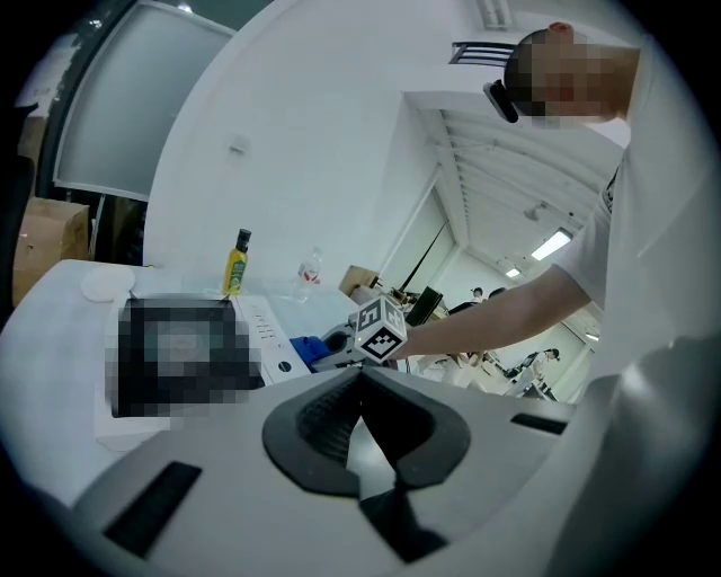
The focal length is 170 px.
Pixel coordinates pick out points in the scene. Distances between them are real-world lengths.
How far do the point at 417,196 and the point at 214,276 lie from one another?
2262mm

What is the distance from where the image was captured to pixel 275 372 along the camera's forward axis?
0.245 metres

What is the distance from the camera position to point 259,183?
2.750 feet

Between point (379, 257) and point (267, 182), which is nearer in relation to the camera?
point (267, 182)

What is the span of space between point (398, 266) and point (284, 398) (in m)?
3.151

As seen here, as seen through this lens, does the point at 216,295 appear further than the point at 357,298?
No

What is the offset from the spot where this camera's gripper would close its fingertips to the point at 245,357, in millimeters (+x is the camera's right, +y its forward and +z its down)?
(-191, 125, 65)

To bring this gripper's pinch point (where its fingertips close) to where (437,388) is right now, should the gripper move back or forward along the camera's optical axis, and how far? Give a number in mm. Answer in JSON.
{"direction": "back", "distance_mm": 33}

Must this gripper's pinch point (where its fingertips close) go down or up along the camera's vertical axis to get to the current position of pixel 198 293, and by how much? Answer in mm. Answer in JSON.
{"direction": "up", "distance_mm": 30}

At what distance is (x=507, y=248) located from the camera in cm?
326.9

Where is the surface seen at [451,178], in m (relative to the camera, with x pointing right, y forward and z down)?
(1.440, 2.176, -1.646)

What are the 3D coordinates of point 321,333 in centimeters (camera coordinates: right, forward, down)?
(-11.6, 52.9, 15.4)

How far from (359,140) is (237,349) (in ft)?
4.850

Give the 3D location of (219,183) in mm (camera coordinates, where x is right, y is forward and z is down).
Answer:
(-751, 686, -555)

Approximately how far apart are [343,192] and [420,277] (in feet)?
11.886

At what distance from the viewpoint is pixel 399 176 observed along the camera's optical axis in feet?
5.102

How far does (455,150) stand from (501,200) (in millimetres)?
1099

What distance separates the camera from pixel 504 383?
10.758 feet

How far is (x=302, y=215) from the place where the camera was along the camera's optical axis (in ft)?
3.793

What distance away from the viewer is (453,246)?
4912 millimetres

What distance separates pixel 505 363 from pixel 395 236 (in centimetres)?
507.5

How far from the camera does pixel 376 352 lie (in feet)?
0.884

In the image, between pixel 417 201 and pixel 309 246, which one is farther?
pixel 417 201

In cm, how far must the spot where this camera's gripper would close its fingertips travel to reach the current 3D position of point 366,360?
19.3

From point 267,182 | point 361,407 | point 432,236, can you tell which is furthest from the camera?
point 432,236

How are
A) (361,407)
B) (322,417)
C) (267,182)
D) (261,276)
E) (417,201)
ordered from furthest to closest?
(417,201) > (261,276) > (267,182) > (361,407) > (322,417)

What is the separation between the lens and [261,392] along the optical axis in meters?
0.071
